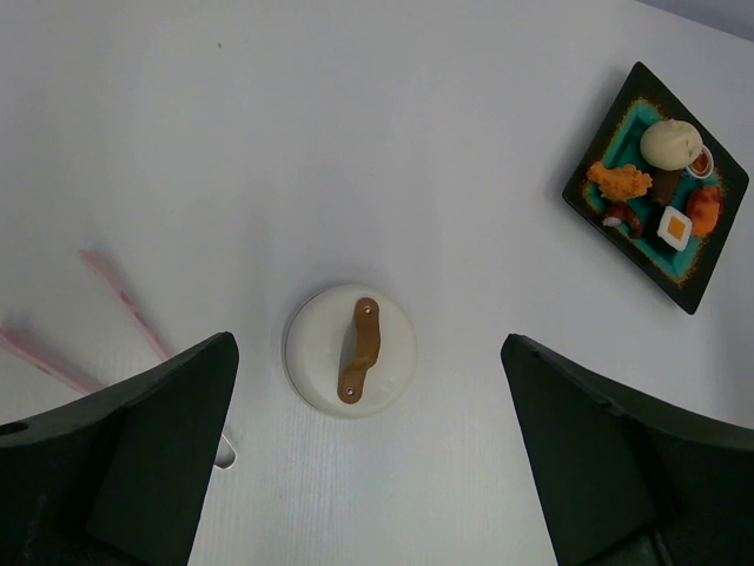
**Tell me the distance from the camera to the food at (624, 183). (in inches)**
Roughly 17.9 in.

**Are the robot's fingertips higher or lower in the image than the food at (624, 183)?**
Lower.

